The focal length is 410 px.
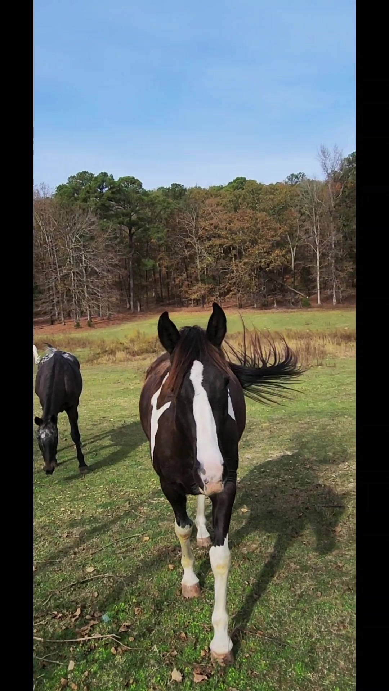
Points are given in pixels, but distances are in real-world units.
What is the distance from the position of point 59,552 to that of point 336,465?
9.89ft

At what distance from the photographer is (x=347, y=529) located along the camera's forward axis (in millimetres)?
3279

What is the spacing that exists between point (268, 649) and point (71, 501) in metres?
2.55

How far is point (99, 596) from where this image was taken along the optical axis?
2.66 meters

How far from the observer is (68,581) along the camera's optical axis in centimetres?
284

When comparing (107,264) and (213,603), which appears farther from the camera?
(107,264)

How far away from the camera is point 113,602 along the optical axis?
260 centimetres

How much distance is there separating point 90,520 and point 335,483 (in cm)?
240

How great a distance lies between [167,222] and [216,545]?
4.19 metres

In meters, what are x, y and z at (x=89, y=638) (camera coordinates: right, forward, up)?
(-0.59, 2.29, -1.64)

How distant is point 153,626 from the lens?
2.36 metres

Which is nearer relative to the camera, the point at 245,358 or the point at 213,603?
the point at 213,603

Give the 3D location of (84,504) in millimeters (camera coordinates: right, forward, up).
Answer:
(-1081, 4043, -1562)

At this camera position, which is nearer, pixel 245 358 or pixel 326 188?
pixel 245 358

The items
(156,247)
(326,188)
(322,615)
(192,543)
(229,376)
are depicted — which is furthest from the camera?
(326,188)

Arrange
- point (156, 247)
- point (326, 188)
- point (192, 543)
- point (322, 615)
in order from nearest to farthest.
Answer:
point (322, 615) < point (192, 543) < point (156, 247) < point (326, 188)

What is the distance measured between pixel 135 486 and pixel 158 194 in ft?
11.7

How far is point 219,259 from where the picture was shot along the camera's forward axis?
5.59 metres

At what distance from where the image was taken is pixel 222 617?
6.91ft

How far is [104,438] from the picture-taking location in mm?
6031

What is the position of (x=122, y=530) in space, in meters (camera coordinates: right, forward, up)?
(-0.61, 3.48, -1.56)

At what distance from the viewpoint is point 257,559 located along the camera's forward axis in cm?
292

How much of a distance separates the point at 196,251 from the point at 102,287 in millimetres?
1343
